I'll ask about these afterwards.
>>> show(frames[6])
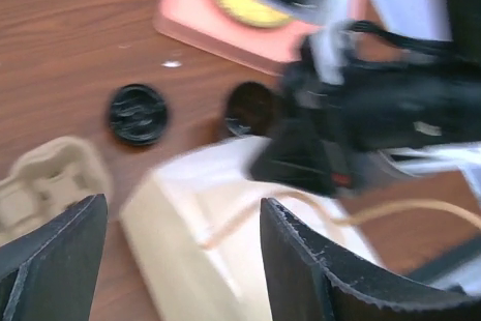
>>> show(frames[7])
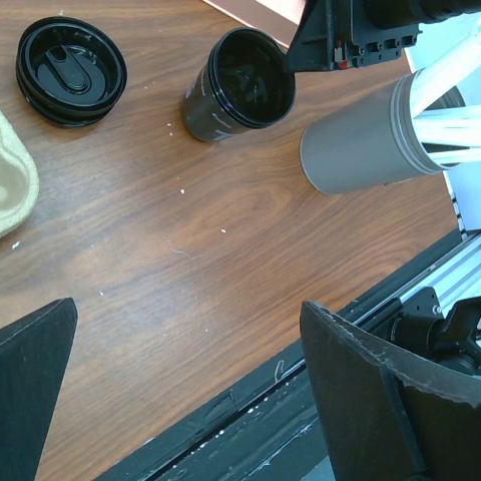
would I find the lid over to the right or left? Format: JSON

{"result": "left"}

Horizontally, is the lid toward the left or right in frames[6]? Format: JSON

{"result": "left"}

